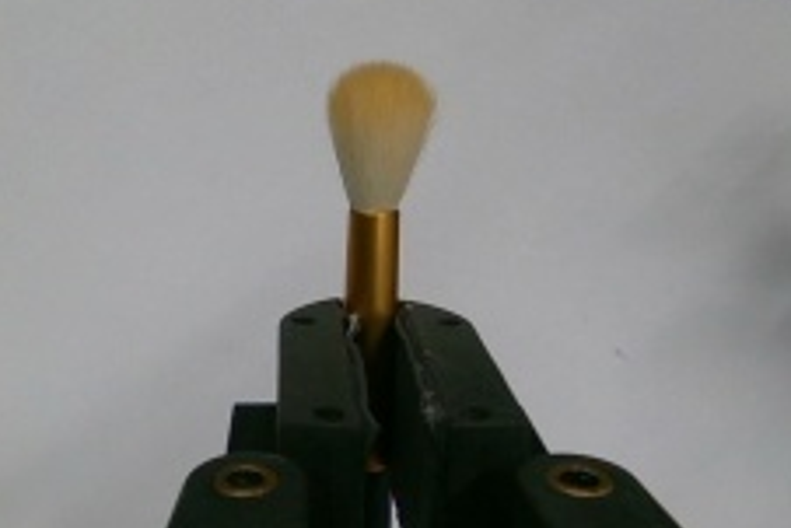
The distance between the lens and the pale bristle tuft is 8.2 cm.
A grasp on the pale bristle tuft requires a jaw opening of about 1.0 cm.
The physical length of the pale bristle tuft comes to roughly 1.6 cm.
